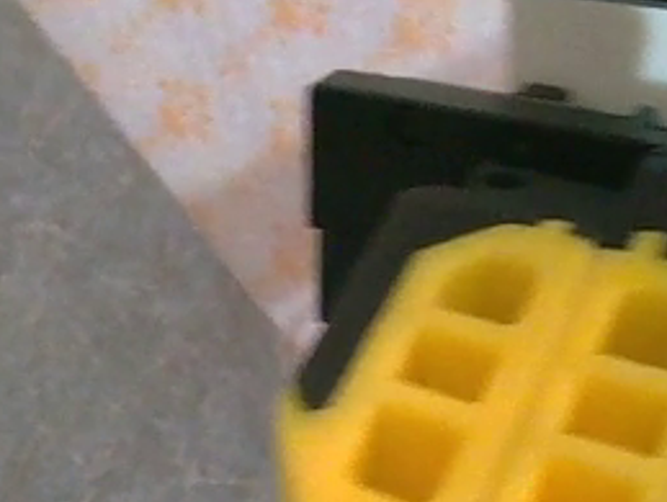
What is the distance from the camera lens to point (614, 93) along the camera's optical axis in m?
0.15

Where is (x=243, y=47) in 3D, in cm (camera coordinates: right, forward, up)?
(-6.8, 78.6, 15.1)

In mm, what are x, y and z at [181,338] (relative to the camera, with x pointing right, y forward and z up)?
(-100, 663, -58)

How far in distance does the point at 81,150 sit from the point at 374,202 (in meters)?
0.59

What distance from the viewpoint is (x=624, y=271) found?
0.380 feet

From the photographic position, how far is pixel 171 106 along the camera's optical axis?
2.665ft

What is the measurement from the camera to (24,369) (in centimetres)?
52.5

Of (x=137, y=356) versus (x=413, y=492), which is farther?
(x=137, y=356)

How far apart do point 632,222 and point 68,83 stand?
2.270ft

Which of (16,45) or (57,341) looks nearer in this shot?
(57,341)

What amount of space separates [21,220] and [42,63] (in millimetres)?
186

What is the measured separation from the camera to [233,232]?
81.8 cm

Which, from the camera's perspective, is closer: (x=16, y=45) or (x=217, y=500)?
(x=217, y=500)

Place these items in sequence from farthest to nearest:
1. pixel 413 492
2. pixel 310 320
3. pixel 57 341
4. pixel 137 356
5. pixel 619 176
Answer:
pixel 310 320, pixel 137 356, pixel 57 341, pixel 619 176, pixel 413 492

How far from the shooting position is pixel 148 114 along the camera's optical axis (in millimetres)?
820

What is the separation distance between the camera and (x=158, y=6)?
80.0cm

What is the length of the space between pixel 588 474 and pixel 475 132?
0.06 metres

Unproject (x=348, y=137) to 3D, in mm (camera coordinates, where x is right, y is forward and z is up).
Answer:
(2, 153, 16)

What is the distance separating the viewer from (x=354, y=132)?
5.99 inches

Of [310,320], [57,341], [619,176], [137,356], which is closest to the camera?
[619,176]

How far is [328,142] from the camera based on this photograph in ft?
0.51

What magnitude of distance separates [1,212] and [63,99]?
16.7 centimetres

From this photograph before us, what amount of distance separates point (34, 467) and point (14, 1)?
42.0 cm
